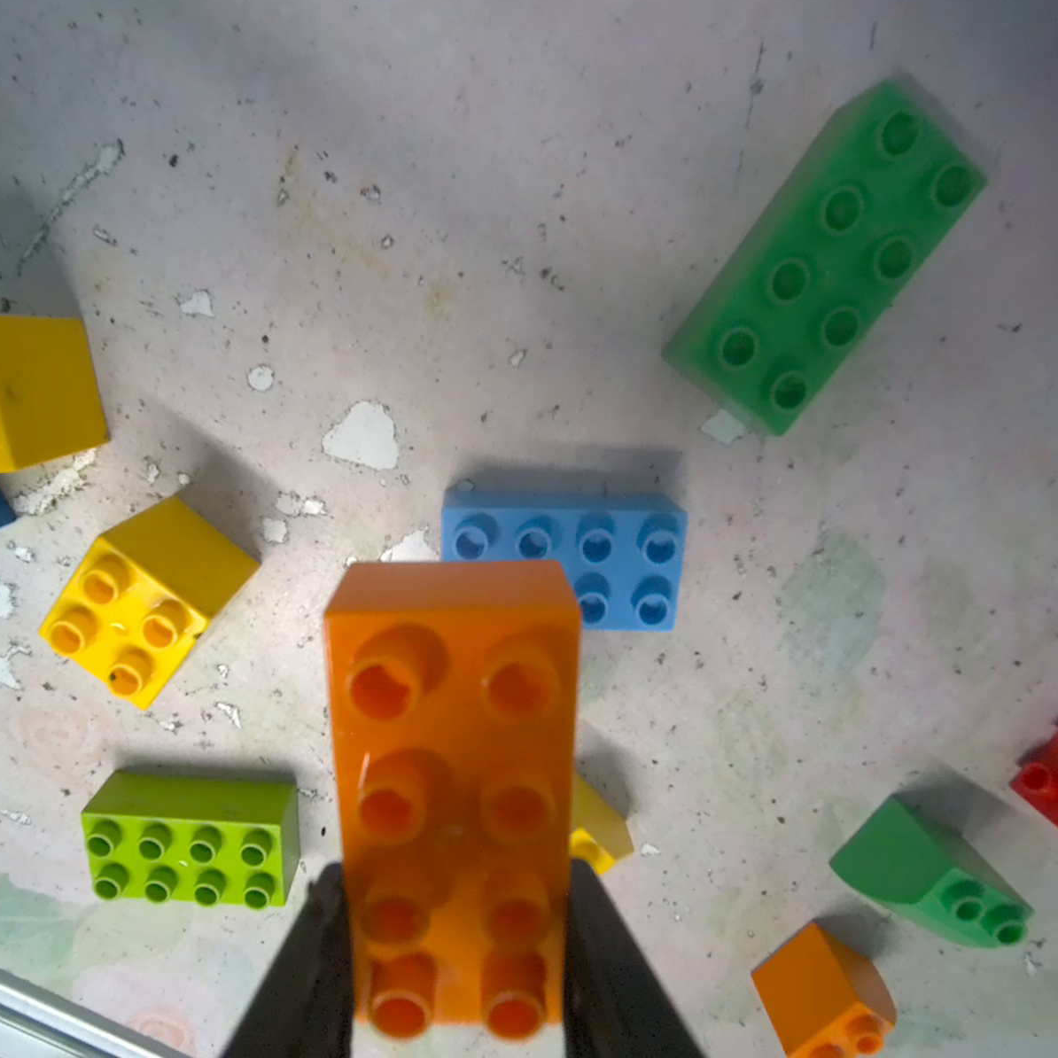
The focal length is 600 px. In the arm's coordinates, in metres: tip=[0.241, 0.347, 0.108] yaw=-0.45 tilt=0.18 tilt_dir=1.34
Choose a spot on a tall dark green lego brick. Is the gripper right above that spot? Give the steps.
Tall dark green lego brick: at (880, 188)
Where the gripper would land: (447, 887)
Error right in the picture ≈ 0.091 m
Error up in the picture ≈ 0.110 m
Picture right, in the arm's axes = (cos(yaw), sin(yaw)) = (cos(-0.45), sin(-0.45)) = (0.900, -0.435)
Picture up, in the arm's axes = (-sin(yaw), cos(yaw)) = (0.435, 0.900)
Move = error right · picture right + error up · picture up = 0.091 · (0.900, -0.435) + 0.110 · (0.435, 0.900) = (0.130, 0.059) m
New position = tip + move = (0.241, 0.347) + (0.130, 0.059) = (0.371, 0.406) m
Distance to move = √(0.130² + 0.059²) = 0.143 m
Lined up (within 0.02 m)? 0.143 ≥ 0.02, so no
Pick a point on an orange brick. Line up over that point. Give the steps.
Orange brick: at (820, 985)
Where the gripper would land: (447, 887)
Error right in the picture ≈ 0.125 m
Error up in the picture ≈ -0.113 m
Picture right, in the arm's axes = (cos(yaw), sin(yaw)) = (cos(-0.45), sin(-0.45)) = (0.900, -0.435)
Picture up, in the arm's axes = (-sin(yaw), cos(yaw)) = (0.435, 0.900)
Move = error right · picture right + error up · picture up = 0.125 · (0.900, -0.435) + (-0.113) · (0.435, 0.900) = (0.063, -0.156) m
New position = tip + move = (0.241, 0.347) + (0.063, -0.156) = (0.304, 0.191) m
Distance to move = √(0.063² + (-0.156)²) = 0.168 m
Lined up to begin with (within 0.02 m)? 0.168 ≥ 0.02, so no
